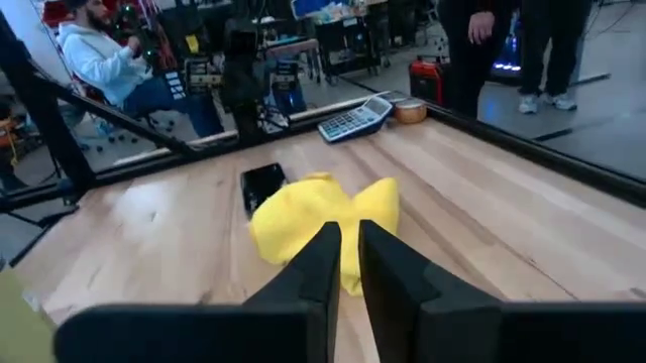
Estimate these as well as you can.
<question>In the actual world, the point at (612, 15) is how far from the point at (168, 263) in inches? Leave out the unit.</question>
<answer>179.8</answer>
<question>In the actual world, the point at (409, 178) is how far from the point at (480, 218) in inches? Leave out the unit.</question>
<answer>4.9</answer>
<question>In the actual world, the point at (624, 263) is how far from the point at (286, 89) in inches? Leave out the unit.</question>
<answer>20.0</answer>
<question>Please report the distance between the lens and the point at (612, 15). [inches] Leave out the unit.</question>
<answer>128.1</answer>
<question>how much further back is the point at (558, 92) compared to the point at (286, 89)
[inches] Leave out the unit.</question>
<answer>71.2</answer>
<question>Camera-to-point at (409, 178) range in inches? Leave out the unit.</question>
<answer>18.0</answer>
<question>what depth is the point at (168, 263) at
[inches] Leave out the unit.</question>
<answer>15.4</answer>
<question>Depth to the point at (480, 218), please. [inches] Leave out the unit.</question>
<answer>13.9</answer>
